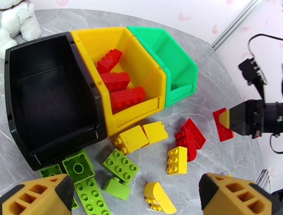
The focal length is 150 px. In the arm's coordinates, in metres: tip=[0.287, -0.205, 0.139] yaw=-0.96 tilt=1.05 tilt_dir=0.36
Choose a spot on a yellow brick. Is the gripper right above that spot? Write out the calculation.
Yellow brick: at (177, 160)
Where the gripper would land: (105, 184)
Offset right in the image ≈ 0.118 m
Offset up in the image ≈ 0.042 m
Image right, in the arm's axes = (cos(yaw), sin(yaw)) = (cos(-0.96), sin(-0.96)) = (0.574, -0.819)
Image up, in the arm's axes = (-sin(yaw), cos(yaw)) = (0.819, 0.574)
Move = offset right × image right + offset up × image up = 0.118 × (0.574, -0.819) + 0.042 × (0.819, 0.574) = (0.102, -0.073) m
Target = tip + move = (0.287, -0.205) + (0.102, -0.073) = (0.389, -0.278) m
Length of the move = √(0.102² + (-0.073)²) = 0.125 m
Lined up (within 0.02 m)? 0.125 ≥ 0.02, so no
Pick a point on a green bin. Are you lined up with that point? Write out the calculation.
Green bin: at (177, 67)
Where the gripper would land: (105, 184)
Offset right in the image ≈ 0.148 m
Offset up in the image ≈ 0.262 m
Image right, in the arm's axes = (cos(yaw), sin(yaw)) = (cos(-0.96), sin(-0.96)) = (0.574, -0.819)
Image up, in the arm's axes = (-sin(yaw), cos(yaw)) = (0.819, 0.574)
Move = offset right × image right + offset up × image up = 0.148 × (0.574, -0.819) + 0.262 × (0.819, 0.574) = (0.300, 0.029) m
Target = tip + move = (0.287, -0.205) + (0.300, 0.029) = (0.587, -0.176) m
Length of the move = √(0.300² + 0.029²) = 0.301 m
Lined up (within 0.02 m)? 0.301 ≥ 0.02, so no
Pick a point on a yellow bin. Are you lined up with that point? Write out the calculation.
Yellow bin: at (142, 64)
Where the gripper would land: (105, 184)
Offset right in the image ≈ 0.042 m
Offset up in the image ≈ 0.203 m
Image right, in the arm's axes = (cos(yaw), sin(yaw)) = (cos(-0.96), sin(-0.96)) = (0.574, -0.819)
Image up, in the arm's axes = (-sin(yaw), cos(yaw)) = (0.819, 0.574)
Move = offset right × image right + offset up × image up = 0.042 × (0.574, -0.819) + 0.203 × (0.819, 0.574) = (0.190, 0.082) m
Target = tip + move = (0.287, -0.205) + (0.190, 0.082) = (0.477, -0.123) m
Length of the move = √(0.190² + 0.082²) = 0.207 m
Lined up (within 0.02 m)? 0.207 ≥ 0.02, so no
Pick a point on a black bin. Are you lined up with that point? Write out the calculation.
Black bin: at (49, 99)
Where the gripper would land: (105, 184)
Offset right in the image ≈ -0.106 m
Offset up in the image ≈ 0.123 m
Image right, in the arm's axes = (cos(yaw), sin(yaw)) = (cos(-0.96), sin(-0.96)) = (0.574, -0.819)
Image up, in the arm's axes = (-sin(yaw), cos(yaw)) = (0.819, 0.574)
Move = offset right × image right + offset up × image up = -0.106 × (0.574, -0.819) + 0.123 × (0.819, 0.574) = (0.040, 0.157) m
Target = tip + move = (0.287, -0.205) + (0.040, 0.157) = (0.327, -0.048) m
Length of the move = √(0.040² + 0.157²) = 0.162 m
Lined up (within 0.02 m)? 0.162 ≥ 0.02, so no
